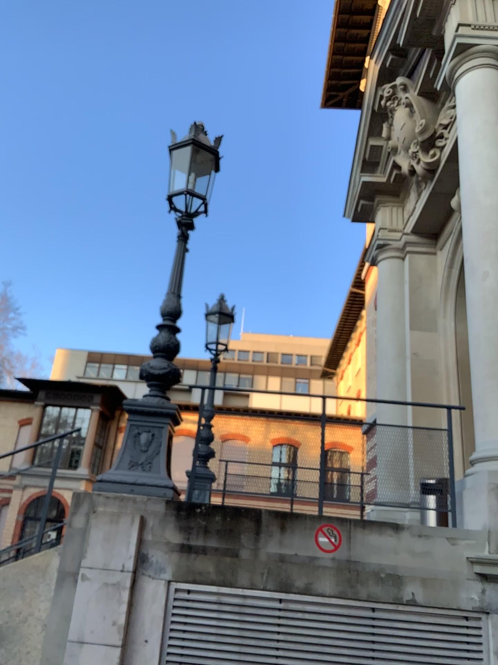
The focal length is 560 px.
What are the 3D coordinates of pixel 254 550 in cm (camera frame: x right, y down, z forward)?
(4, 164, 405)

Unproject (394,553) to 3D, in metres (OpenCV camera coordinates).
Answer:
(1.06, 1.66, 4.05)

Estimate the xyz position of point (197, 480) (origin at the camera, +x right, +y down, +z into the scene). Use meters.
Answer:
(-0.43, 1.29, 4.64)

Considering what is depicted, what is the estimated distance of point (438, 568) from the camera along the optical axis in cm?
399

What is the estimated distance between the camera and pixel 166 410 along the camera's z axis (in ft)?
15.5

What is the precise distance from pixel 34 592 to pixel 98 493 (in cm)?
82

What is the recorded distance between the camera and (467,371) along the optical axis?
16.0 ft

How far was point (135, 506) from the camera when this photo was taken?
4156mm

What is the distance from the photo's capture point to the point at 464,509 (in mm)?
4238

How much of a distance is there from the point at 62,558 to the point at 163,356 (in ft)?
5.86

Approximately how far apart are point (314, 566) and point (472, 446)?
175 cm

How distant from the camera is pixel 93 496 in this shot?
4188 millimetres

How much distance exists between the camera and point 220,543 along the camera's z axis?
4066 millimetres

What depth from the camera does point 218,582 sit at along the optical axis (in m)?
3.99

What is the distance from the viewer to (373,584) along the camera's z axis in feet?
13.1

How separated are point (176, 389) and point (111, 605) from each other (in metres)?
1.78
